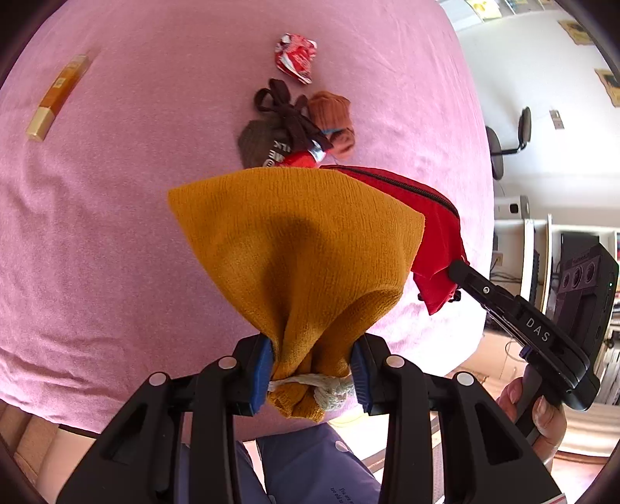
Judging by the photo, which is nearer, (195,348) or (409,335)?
(195,348)

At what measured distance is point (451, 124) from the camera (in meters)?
0.434

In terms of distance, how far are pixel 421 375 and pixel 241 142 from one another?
0.805ft

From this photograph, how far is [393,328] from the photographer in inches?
13.72

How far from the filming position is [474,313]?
21.04 inches

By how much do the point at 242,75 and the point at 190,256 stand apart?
21.7 cm

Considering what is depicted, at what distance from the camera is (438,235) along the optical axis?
15.7 cm

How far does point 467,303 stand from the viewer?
497 millimetres

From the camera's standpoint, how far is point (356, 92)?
291 millimetres

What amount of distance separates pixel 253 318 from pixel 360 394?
0.049 meters

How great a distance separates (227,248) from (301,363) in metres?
0.062

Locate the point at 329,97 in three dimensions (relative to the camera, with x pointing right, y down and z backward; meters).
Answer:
(0.022, -0.193, -0.235)

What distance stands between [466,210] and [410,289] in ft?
0.930

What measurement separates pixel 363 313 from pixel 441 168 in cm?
45.0

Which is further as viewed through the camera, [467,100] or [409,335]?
[467,100]

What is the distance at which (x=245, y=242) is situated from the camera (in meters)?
0.074

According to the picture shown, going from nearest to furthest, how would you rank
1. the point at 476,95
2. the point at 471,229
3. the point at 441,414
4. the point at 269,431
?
the point at 441,414 → the point at 269,431 → the point at 471,229 → the point at 476,95

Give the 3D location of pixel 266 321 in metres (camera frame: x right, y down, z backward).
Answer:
(-0.017, 0.024, -0.089)

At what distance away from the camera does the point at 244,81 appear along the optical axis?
0.213m

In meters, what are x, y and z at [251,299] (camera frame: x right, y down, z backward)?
(-0.022, 0.015, -0.084)

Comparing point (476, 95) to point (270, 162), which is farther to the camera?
point (476, 95)

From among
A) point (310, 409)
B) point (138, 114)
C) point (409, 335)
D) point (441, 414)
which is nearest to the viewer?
point (441, 414)

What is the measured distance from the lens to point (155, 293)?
189 millimetres
